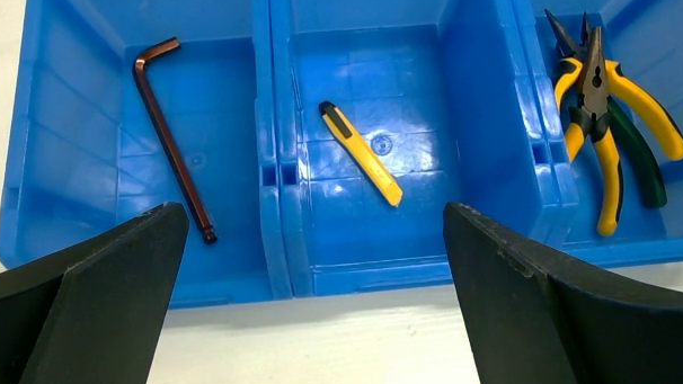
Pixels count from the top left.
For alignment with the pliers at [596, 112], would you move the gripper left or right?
Right.
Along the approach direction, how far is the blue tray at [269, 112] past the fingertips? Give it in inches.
3.9 inches.
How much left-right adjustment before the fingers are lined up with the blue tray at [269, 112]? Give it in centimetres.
Left by 2.7 centimetres.
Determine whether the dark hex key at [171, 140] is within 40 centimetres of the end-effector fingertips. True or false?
True.
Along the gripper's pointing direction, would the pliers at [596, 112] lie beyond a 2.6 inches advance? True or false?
True.
